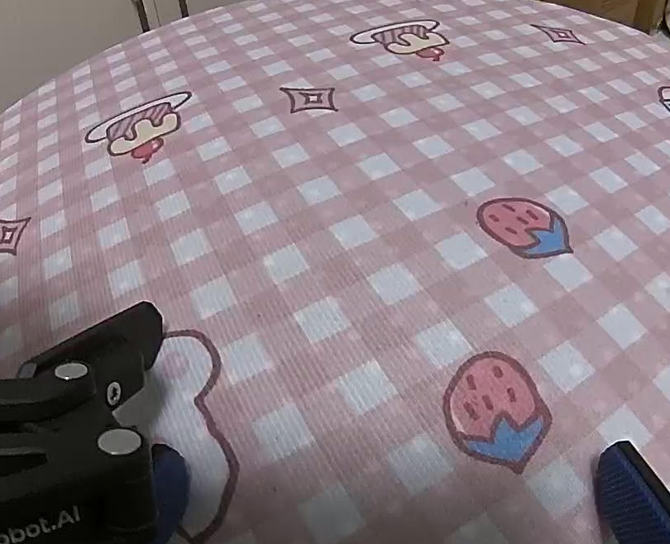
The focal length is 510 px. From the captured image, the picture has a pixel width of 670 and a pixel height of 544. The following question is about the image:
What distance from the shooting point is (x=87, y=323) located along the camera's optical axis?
0.480 ft

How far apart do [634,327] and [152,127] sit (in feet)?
0.677

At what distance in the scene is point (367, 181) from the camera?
0.578 feet

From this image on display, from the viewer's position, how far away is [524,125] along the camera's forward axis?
0.638 ft

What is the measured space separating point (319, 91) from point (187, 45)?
0.110m

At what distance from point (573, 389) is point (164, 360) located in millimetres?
111

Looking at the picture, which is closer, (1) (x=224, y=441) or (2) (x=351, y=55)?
(1) (x=224, y=441)

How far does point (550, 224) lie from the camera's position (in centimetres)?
15.7

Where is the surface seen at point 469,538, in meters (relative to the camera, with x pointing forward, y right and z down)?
(0.098, 0.028, 0.058)

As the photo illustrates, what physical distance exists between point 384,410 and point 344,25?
0.230 metres

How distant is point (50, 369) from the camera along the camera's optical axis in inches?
3.43

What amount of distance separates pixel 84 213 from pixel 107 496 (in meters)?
0.141

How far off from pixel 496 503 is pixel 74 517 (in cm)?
8.8

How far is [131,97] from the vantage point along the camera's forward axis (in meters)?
0.238

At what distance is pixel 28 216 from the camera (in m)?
0.185

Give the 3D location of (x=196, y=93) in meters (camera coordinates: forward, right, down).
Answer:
(0.231, -0.068, -0.086)

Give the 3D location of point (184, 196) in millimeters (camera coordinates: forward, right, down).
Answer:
(180, -55, -28)

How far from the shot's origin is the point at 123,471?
6.9 centimetres

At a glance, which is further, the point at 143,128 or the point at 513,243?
the point at 143,128

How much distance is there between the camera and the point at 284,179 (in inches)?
7.11

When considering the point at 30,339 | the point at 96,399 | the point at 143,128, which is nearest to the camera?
the point at 96,399

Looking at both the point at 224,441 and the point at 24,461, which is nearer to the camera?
the point at 24,461

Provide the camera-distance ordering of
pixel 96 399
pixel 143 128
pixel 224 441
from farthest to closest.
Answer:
pixel 143 128
pixel 224 441
pixel 96 399
